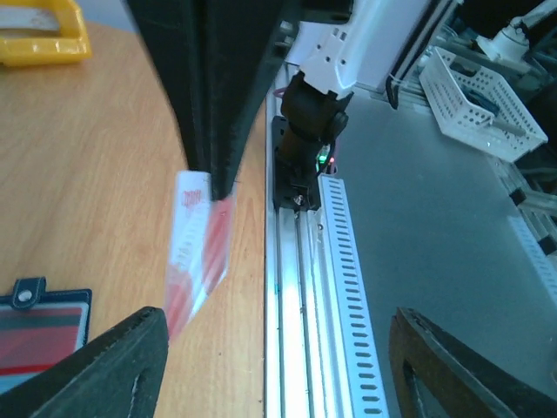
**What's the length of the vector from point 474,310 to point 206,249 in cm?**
47.1 centimeters

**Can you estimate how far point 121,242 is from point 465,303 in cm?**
45.5 centimeters

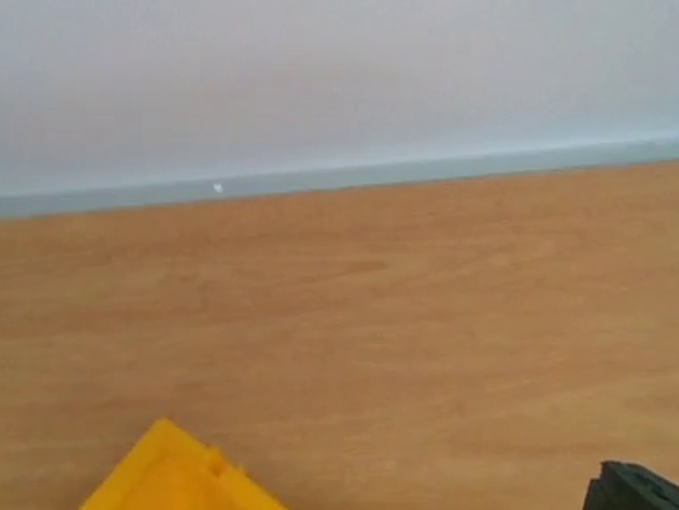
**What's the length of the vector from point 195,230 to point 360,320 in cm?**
12.6 centimeters

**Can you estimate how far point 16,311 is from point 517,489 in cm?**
30.1 centimeters

